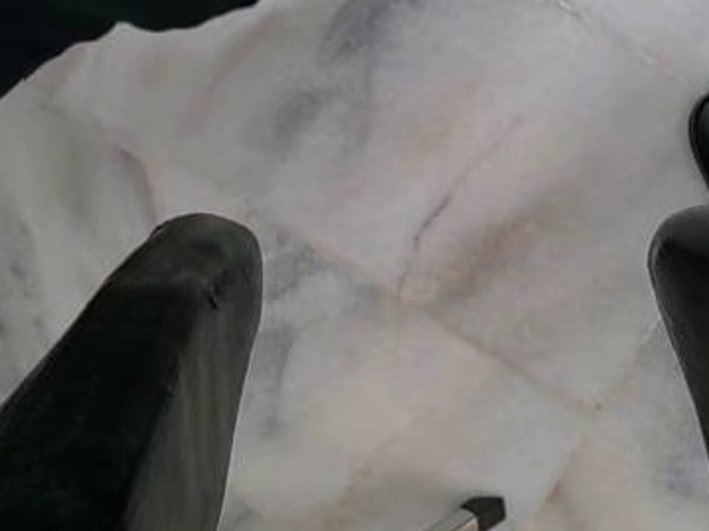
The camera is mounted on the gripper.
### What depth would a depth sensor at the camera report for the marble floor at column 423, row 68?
68 centimeters

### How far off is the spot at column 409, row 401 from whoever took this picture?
79 centimeters

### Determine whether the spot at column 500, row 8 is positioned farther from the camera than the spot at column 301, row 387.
no

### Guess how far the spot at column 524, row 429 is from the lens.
76 centimeters

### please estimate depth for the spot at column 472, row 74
67 centimeters

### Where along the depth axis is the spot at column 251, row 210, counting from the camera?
79 centimeters

